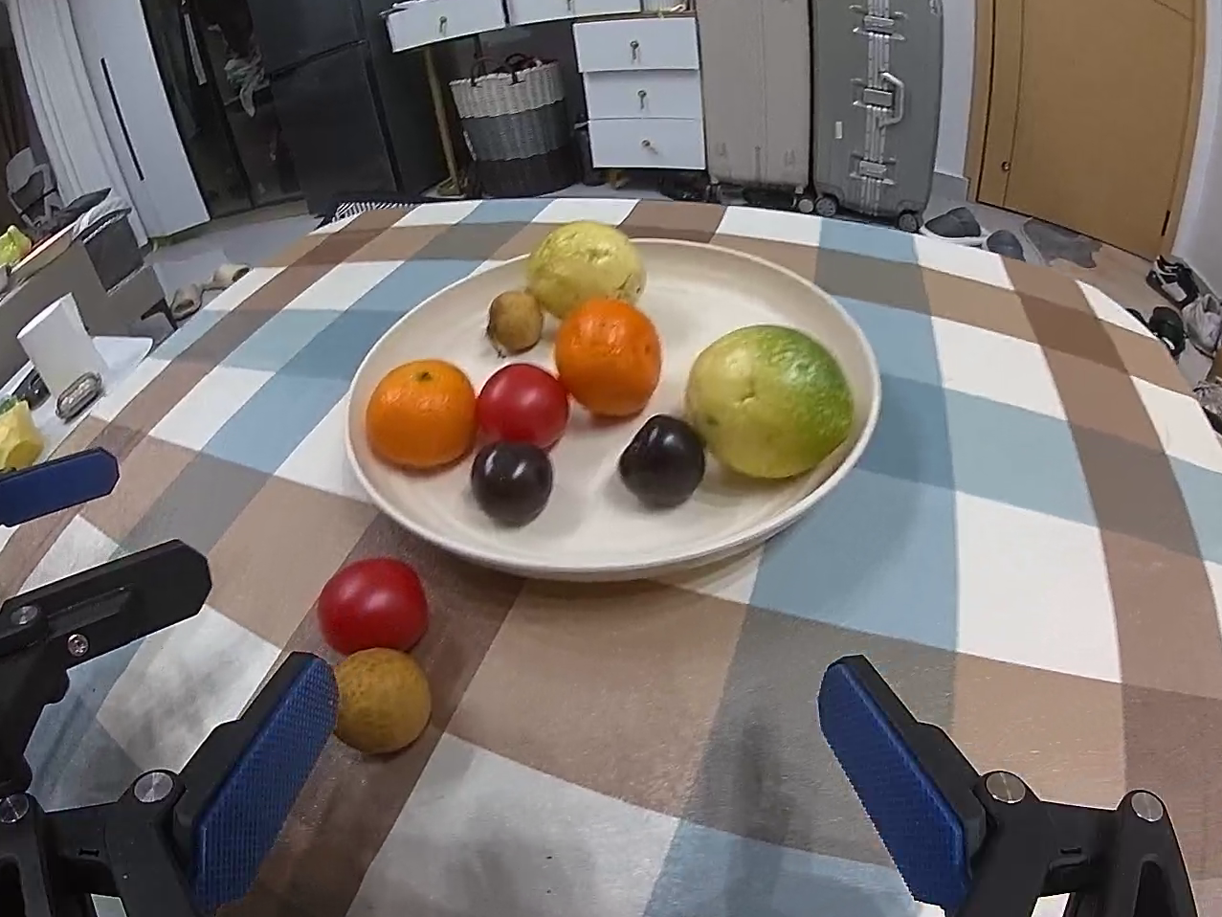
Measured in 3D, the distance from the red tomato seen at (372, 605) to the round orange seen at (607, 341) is 11.8 cm.
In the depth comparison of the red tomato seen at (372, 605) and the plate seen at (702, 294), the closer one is the red tomato.
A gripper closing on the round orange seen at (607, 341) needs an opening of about 3.9 cm.
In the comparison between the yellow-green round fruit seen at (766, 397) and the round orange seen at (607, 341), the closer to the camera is the yellow-green round fruit.
